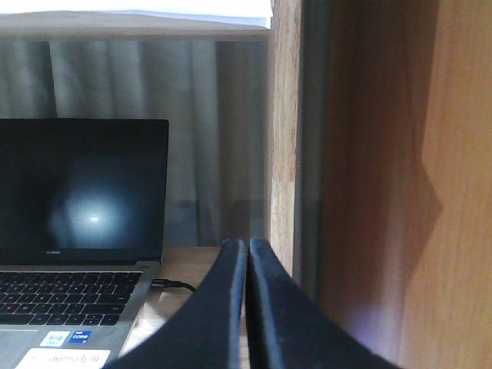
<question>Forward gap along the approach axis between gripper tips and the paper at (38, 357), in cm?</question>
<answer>17.7 cm</answer>
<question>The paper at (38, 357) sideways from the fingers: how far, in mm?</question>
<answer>left 193 mm</answer>
